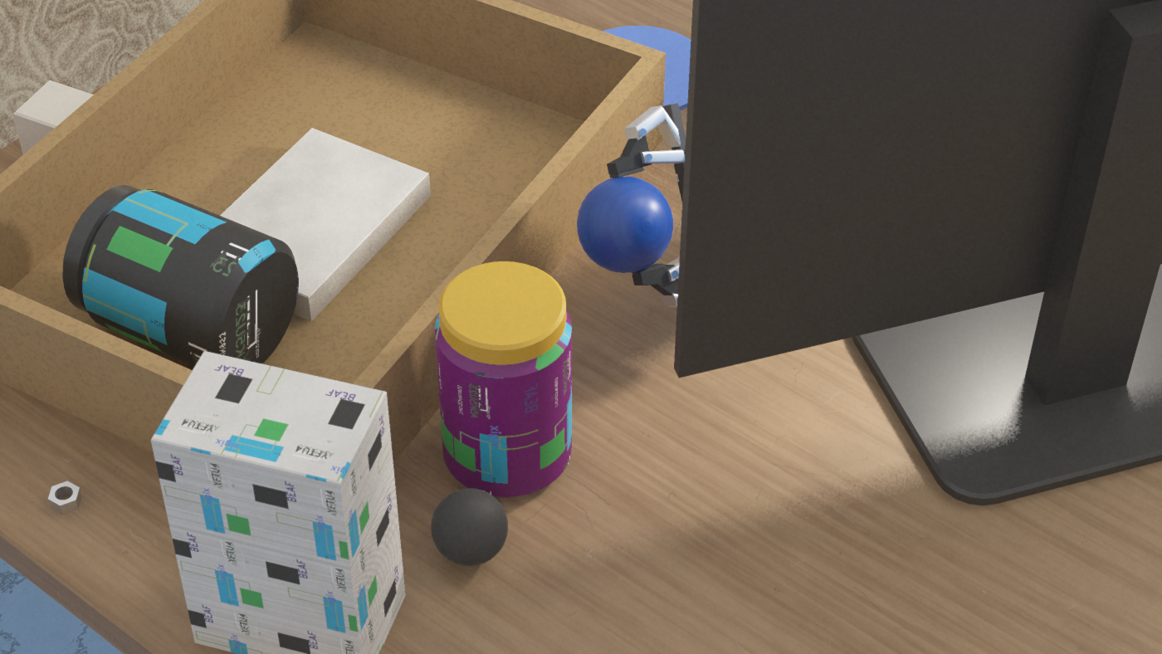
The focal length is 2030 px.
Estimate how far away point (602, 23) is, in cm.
149.0
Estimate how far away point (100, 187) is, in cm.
133.1
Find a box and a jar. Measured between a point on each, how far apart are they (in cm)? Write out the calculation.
Box: pixel (281, 510), depth ≈ 98.7 cm
Jar: pixel (505, 378), depth ≈ 109.2 cm
Offset across the image ≈ 12.1 cm
Depth offset = 109.2 - 98.7 = 10.5 cm
Distance = sqrt(offset across the image^2 + depth offset^2) = sqrt(12.1^2 + 10.5^2) = 16.0 cm
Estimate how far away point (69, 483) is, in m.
1.164
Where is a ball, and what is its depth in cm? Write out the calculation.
Pixel: (469, 527)
Edge pixels: (431, 527), (507, 527)
Span in the image = 507 - 431 = 76 px
Actual span ≈ 4.2 cm
Depth = focal length * actual span / span in the image = 2030 * 4.2 / 76 = 112.2 cm
